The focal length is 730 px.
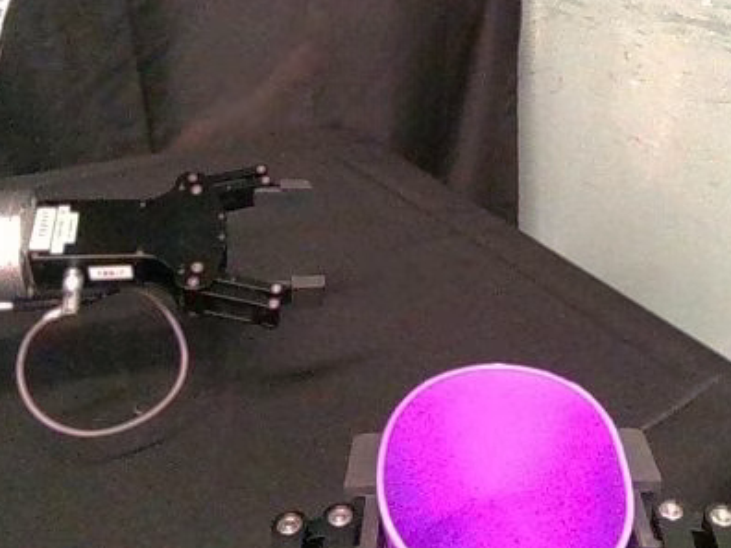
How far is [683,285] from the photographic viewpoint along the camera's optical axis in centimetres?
85.7

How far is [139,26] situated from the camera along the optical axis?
79.7 centimetres

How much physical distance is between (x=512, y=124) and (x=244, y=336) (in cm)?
60.8

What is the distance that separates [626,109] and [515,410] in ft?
2.61

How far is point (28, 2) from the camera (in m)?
0.73

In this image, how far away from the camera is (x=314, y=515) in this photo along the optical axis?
0.39 metres

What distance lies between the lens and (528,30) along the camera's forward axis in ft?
3.25

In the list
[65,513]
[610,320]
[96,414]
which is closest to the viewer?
[65,513]

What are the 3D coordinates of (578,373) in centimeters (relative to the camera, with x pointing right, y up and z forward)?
(14.4, -6.7, 48.3)

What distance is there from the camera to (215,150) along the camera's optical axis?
85.9cm

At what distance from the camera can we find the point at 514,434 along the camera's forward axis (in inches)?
6.51

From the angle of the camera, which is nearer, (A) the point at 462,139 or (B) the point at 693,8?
(B) the point at 693,8

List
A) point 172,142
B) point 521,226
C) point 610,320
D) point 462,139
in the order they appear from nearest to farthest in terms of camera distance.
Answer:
1. point 610,320
2. point 172,142
3. point 462,139
4. point 521,226

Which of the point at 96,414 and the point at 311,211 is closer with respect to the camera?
the point at 96,414

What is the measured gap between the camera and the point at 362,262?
2.025ft

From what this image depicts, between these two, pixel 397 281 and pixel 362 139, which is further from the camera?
pixel 362 139

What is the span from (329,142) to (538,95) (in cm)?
34.0

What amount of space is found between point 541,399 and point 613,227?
841 mm

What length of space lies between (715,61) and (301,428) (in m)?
0.59

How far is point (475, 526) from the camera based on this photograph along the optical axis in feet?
0.57

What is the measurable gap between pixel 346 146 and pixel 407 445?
71.1 cm

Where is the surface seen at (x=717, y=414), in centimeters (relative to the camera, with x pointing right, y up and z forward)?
(22.1, -8.9, 44.2)

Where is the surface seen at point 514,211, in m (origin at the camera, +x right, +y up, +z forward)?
(0.220, 0.093, 1.055)
